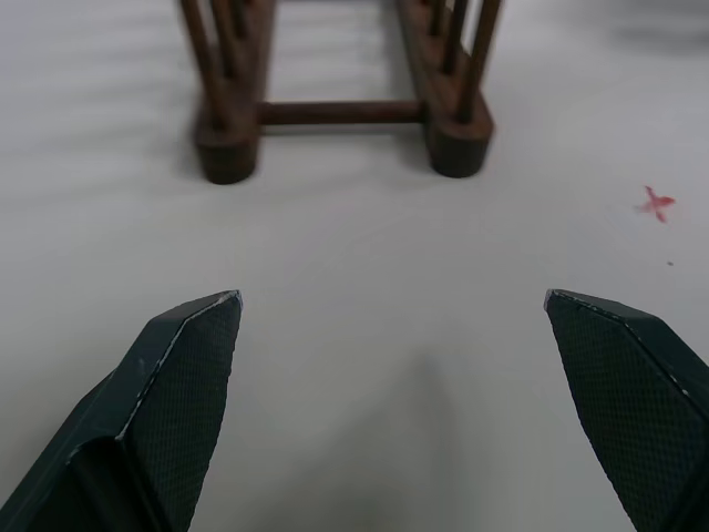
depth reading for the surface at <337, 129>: 0.19 m
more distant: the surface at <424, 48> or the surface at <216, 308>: the surface at <424, 48>
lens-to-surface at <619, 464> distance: 0.07 m
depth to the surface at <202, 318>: 0.08 m
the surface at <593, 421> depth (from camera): 0.08 m
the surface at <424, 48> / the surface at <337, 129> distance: 0.06 m
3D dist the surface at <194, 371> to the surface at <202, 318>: 0.01 m
